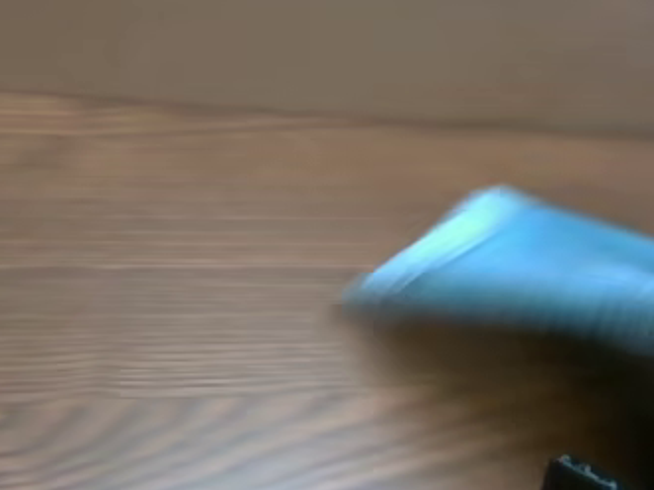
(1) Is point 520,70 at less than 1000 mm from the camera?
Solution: yes
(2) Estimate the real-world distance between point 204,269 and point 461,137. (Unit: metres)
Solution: 0.289 m
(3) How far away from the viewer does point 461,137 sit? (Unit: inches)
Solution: 23.1 in
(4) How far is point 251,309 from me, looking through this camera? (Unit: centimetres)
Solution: 39.5 cm
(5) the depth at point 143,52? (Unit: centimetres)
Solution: 45.4 cm
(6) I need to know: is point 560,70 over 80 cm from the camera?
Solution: no
